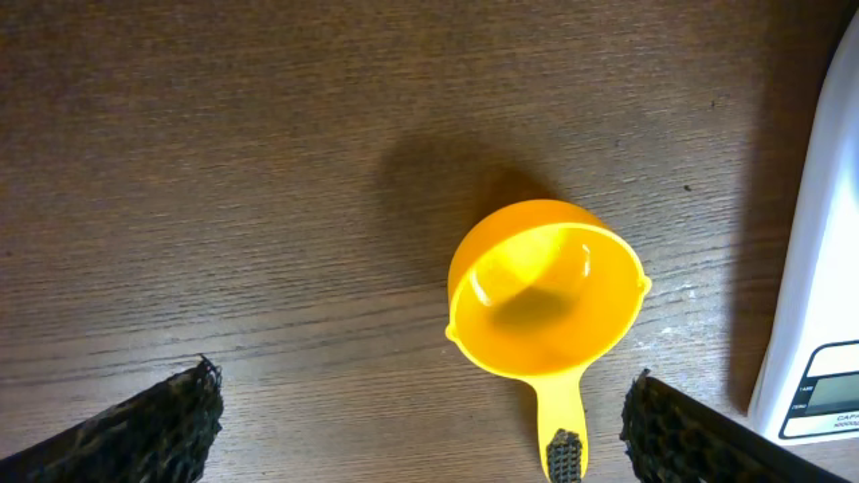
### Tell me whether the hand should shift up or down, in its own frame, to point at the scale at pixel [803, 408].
down

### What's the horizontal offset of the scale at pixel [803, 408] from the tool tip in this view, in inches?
right by 6.2 in

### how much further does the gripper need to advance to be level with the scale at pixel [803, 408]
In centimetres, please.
6.2 cm

